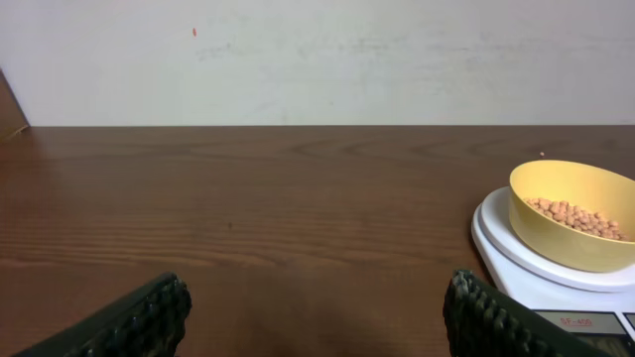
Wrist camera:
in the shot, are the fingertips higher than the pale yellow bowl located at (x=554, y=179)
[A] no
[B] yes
[A]
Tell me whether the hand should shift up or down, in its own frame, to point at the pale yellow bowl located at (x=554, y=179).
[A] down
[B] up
[A]
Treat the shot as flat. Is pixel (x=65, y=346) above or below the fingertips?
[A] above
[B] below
[B]
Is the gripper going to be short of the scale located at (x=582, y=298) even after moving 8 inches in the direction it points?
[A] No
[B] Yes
[A]
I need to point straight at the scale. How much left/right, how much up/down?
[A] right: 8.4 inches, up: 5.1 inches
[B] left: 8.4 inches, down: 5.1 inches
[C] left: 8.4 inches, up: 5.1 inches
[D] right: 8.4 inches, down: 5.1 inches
[D]
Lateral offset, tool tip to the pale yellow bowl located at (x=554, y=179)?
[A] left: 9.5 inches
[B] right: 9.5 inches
[B]
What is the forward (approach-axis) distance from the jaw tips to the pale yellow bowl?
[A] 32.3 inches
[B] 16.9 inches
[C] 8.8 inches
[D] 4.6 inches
[C]
